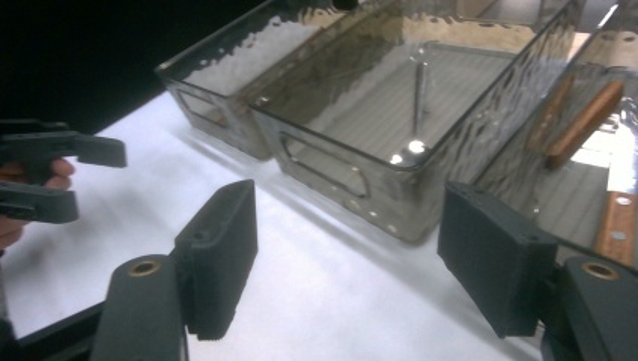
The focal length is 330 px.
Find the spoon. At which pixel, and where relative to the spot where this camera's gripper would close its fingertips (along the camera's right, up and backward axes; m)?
(417,91), offset (0.094, 0.099, -0.225)

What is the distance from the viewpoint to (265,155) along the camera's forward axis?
32.0 cm

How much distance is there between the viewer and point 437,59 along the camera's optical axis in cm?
37.1

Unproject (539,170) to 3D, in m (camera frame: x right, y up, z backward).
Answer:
(0.157, 0.007, -0.231)

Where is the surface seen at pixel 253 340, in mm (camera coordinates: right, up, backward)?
(-41, -101, -204)

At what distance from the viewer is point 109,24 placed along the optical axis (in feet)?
1.574

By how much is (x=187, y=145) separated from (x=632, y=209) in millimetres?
389

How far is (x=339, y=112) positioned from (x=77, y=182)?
0.316 metres

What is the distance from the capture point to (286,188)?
290mm

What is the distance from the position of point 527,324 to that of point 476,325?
126 mm

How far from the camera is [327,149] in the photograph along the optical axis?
20.8cm

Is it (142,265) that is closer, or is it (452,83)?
(142,265)

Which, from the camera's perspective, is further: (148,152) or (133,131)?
(133,131)

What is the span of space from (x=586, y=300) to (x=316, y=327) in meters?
0.169

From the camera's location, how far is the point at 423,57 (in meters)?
0.379

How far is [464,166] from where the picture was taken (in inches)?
8.50

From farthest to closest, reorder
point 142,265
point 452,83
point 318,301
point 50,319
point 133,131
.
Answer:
point 133,131 → point 452,83 → point 50,319 → point 318,301 → point 142,265

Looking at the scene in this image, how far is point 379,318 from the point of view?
195 millimetres
